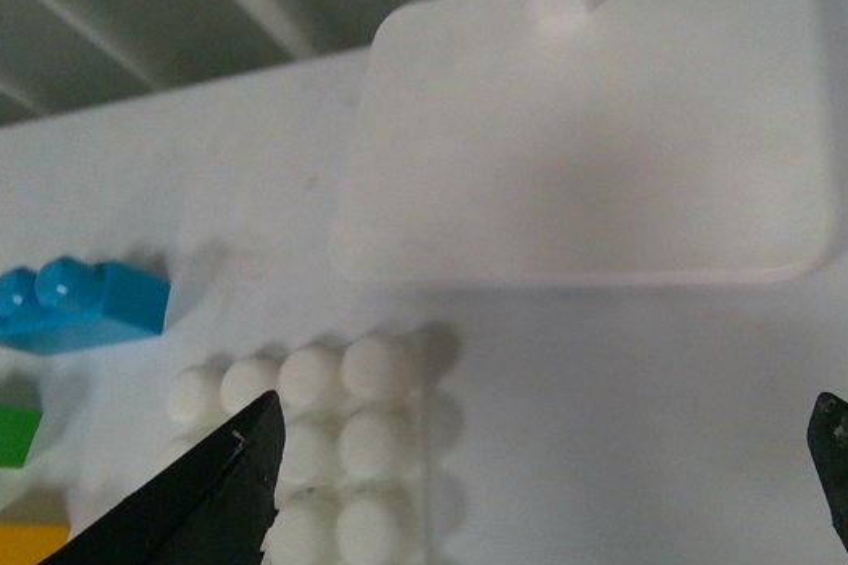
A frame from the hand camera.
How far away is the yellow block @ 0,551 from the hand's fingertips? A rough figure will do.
33 cm
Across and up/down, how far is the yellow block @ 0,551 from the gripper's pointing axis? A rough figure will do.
23 cm left, 20 cm down
